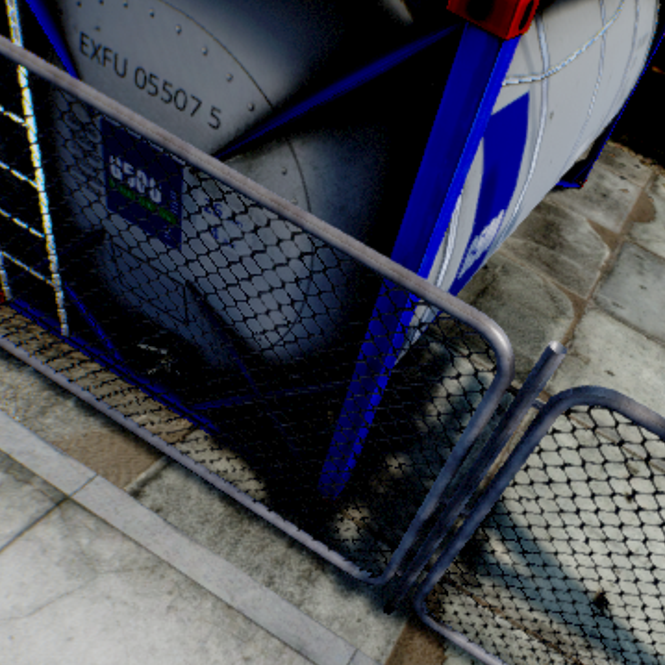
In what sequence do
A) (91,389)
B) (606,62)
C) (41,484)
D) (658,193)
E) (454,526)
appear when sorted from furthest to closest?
(658,193) > (606,62) > (91,389) > (454,526) > (41,484)

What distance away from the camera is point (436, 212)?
2336mm

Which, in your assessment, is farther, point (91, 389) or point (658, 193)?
point (658, 193)

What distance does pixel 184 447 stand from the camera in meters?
4.01

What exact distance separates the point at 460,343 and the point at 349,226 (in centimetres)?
283

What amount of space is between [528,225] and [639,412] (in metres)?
5.87

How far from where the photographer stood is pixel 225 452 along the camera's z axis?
4027mm

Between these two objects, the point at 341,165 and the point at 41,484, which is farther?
the point at 41,484

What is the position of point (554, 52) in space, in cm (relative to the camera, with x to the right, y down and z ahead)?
(140, -172, 370)

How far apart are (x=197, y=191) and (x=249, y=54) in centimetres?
68

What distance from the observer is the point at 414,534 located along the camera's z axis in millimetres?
2840

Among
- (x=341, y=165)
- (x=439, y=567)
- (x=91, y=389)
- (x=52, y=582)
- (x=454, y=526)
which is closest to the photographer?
(x=341, y=165)

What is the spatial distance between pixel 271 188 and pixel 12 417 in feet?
7.69

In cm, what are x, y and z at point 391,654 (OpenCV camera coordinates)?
(34, 184, 320)

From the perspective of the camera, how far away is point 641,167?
9.71 metres

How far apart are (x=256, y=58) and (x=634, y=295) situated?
563 cm

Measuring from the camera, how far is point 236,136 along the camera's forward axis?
2.78m

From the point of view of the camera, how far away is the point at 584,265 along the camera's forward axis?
6880mm

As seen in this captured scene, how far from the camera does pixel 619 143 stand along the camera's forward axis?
10.1 meters

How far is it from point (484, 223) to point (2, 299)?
3.39 meters

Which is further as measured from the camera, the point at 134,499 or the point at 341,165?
the point at 134,499

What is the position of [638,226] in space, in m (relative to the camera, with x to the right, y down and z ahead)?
(4.34, -1.49, 8.01)

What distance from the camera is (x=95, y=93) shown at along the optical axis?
8.37ft
